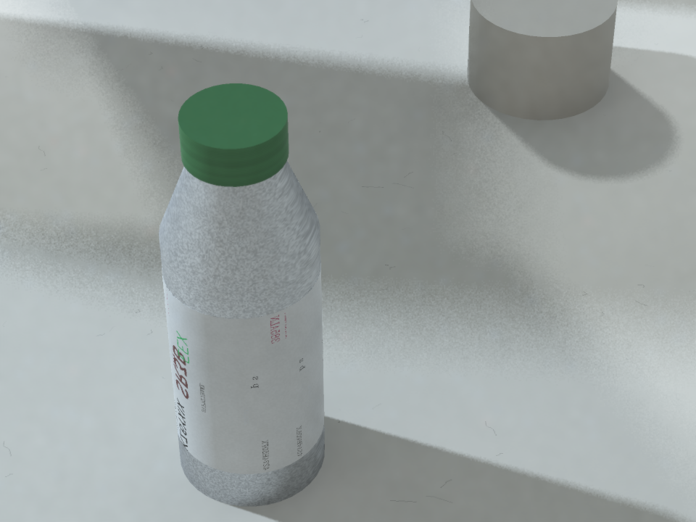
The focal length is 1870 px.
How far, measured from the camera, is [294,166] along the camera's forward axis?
2.333ft

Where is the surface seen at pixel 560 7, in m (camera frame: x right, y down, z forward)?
(0.082, -0.098, 0.721)

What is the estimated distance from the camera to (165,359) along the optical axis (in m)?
0.63

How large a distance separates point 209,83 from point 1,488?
0.22 m

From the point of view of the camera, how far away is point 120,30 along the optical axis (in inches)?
30.73

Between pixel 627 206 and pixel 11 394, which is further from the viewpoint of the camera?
pixel 627 206

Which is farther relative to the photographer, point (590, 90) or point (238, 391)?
point (590, 90)

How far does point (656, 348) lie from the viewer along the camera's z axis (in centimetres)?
63.5

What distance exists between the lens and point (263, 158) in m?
0.51

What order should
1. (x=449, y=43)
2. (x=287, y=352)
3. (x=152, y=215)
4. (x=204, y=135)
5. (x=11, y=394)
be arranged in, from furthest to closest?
1. (x=449, y=43)
2. (x=152, y=215)
3. (x=11, y=394)
4. (x=287, y=352)
5. (x=204, y=135)

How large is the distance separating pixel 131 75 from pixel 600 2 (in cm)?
19.0

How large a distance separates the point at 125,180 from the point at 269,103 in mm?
200

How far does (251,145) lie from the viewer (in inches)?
19.75

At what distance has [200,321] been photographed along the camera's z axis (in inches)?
21.04

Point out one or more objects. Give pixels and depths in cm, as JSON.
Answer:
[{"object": "cylinder", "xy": [540, 55], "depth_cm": 71.2}]

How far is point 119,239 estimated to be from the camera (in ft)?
2.23

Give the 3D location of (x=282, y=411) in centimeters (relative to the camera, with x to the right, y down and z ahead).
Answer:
(-2.0, 4.5, 55.9)

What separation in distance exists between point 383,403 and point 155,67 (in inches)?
8.33
